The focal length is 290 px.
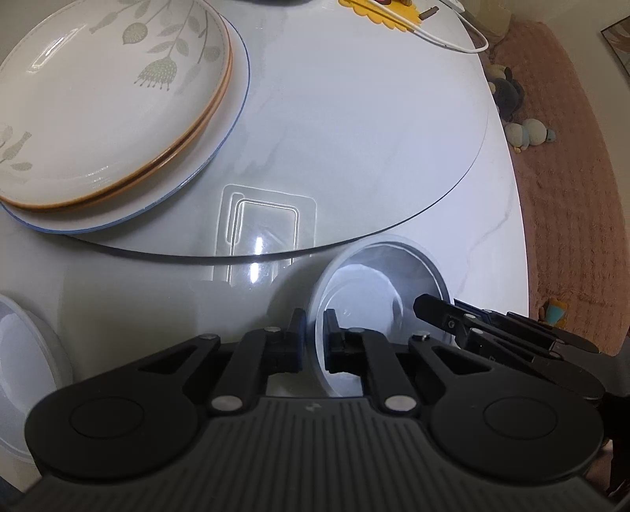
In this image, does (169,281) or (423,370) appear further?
(169,281)

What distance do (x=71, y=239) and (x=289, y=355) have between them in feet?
0.57

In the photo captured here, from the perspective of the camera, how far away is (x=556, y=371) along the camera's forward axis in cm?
9.5

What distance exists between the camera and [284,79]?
214mm

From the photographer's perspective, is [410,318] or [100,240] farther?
[410,318]

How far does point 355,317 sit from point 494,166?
30.6 cm

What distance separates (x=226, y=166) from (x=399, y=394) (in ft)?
0.56

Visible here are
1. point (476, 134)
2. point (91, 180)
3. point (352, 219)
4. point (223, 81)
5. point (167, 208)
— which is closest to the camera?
point (91, 180)

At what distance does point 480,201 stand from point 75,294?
1.333ft

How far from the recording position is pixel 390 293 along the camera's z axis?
0.22 meters

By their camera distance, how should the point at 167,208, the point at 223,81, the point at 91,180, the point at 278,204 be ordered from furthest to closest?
1. the point at 278,204
2. the point at 167,208
3. the point at 223,81
4. the point at 91,180

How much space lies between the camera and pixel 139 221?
0.528ft

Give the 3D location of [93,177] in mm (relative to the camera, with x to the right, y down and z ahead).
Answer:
(-114, -37, 119)

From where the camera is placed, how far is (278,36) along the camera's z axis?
219mm

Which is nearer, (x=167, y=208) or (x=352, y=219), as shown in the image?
(x=167, y=208)

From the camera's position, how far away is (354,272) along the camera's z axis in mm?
211

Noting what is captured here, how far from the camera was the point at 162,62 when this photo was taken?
5.99 inches

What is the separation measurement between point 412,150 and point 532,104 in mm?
1388

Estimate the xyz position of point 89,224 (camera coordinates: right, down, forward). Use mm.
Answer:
(-113, -13, 118)

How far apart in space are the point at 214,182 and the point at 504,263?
13.52 inches

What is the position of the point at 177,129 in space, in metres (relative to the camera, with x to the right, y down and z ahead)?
(-0.072, -0.063, 0.136)

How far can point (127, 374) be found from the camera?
0.06m

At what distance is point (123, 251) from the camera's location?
6.66 inches
